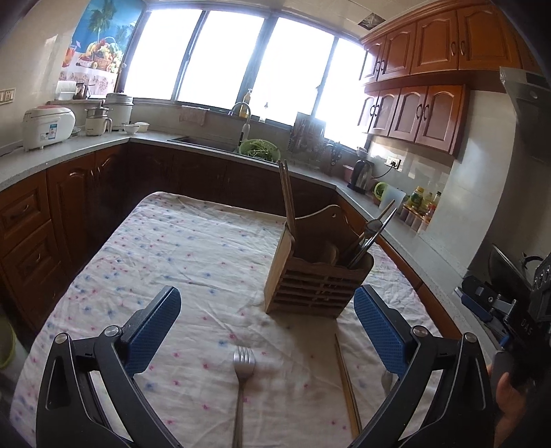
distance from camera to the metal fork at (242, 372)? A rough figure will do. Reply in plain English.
The camera sees the metal fork at (242, 372) at a depth of 0.2 metres.
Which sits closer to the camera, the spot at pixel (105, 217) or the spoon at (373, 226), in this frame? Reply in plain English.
Between the spot at pixel (105, 217) and the spoon at (373, 226), the one more in the foreground is the spoon at (373, 226).
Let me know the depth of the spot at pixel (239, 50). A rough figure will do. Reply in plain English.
The spot at pixel (239, 50) appears at a camera distance of 1.5 metres.
